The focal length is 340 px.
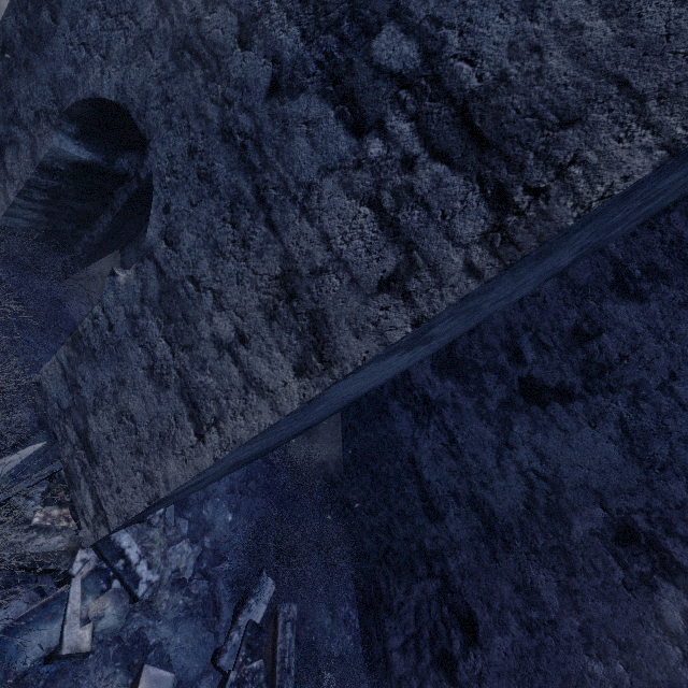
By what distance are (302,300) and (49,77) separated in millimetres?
2381

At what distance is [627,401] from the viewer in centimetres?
298

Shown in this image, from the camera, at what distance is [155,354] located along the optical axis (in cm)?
187

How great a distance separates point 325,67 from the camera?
1.40m

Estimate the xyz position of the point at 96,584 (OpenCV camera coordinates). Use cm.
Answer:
(-154, 149, 214)

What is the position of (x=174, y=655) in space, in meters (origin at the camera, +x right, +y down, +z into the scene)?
(-1.17, 2.14, 2.37)

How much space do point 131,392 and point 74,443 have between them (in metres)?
0.67

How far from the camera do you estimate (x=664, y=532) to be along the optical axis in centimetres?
273

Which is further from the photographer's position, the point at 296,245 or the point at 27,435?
the point at 27,435

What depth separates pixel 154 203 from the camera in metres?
1.84

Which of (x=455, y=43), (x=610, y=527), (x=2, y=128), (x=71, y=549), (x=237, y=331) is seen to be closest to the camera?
(x=455, y=43)

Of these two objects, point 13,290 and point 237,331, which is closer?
point 237,331

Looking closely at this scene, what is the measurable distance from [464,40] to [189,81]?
1.32 metres

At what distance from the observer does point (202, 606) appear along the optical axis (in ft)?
8.71

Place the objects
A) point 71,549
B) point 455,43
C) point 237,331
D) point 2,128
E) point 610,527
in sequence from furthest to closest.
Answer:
point 610,527
point 2,128
point 71,549
point 237,331
point 455,43

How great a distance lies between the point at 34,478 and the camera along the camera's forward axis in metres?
2.04

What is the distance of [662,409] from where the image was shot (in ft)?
9.44

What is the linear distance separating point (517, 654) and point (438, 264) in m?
3.53

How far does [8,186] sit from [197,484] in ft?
8.20

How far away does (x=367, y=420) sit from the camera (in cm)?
399

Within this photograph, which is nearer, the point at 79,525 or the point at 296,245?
the point at 296,245

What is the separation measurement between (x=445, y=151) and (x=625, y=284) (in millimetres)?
2708

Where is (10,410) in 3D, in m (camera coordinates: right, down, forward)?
(-2.11, 0.42, 2.18)
